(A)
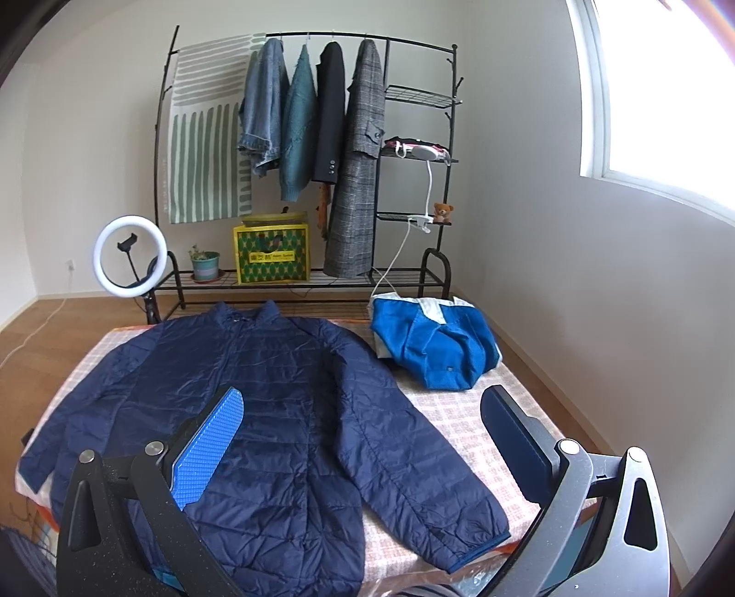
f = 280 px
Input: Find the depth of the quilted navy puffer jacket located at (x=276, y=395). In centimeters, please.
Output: 49.0 cm
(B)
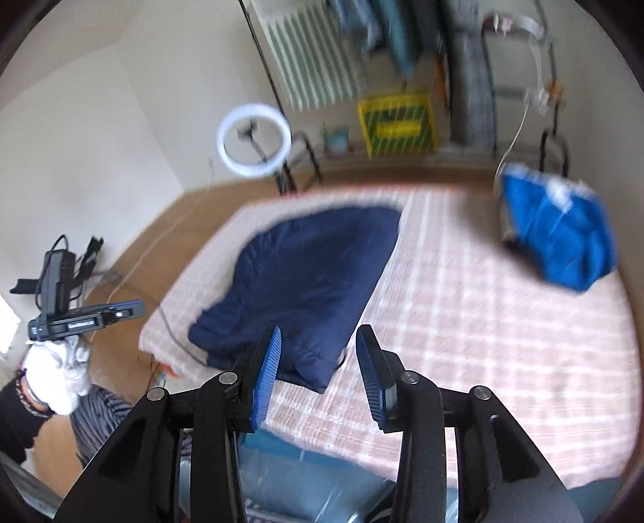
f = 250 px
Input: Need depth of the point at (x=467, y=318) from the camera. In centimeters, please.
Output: 31.8 cm
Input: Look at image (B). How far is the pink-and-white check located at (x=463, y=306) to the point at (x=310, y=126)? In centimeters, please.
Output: 134.1 cm
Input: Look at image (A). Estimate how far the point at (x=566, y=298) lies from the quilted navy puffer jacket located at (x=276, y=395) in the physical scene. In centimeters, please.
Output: 108.4 cm
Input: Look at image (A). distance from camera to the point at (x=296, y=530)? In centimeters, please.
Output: 25.9 cm
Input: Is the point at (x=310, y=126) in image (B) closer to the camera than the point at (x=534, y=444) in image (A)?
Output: No
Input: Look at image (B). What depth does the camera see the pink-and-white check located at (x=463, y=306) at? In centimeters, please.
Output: 33.3 cm
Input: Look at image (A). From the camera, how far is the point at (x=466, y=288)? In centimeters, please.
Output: 171.8 cm
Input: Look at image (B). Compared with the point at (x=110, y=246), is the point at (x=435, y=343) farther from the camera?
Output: No
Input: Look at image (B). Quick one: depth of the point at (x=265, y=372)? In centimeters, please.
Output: 8.5 cm
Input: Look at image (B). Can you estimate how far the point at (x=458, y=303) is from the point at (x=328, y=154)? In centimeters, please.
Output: 107.6 cm
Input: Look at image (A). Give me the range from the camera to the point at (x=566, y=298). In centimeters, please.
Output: 92.0 cm
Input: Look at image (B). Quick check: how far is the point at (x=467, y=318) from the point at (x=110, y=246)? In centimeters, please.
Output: 277.2 cm
